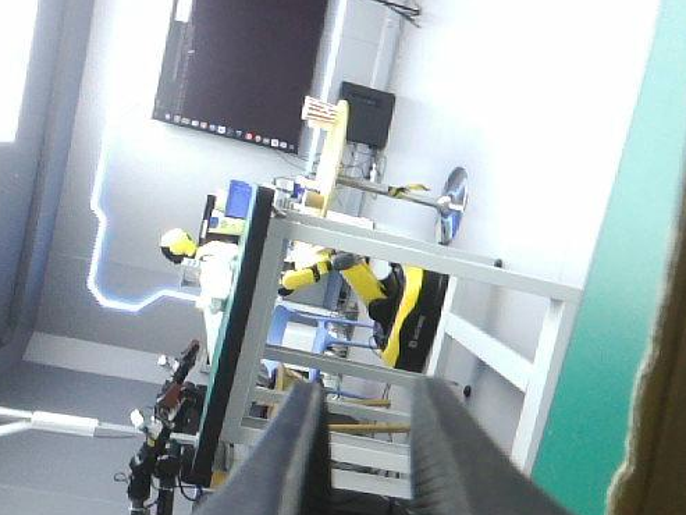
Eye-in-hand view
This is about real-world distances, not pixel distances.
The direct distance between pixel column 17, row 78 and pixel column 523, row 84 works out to 4.11 m.
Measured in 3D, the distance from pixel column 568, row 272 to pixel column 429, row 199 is 1.74 m.
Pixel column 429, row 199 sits 4.11 m from the camera.
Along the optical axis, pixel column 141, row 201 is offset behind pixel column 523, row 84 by 3.31 m.
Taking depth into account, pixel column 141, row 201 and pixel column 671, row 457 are 6.62 m apart.
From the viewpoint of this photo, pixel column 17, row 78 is 5.47 m away.
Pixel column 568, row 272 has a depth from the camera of 2.43 m.
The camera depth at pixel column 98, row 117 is 6.33 m.
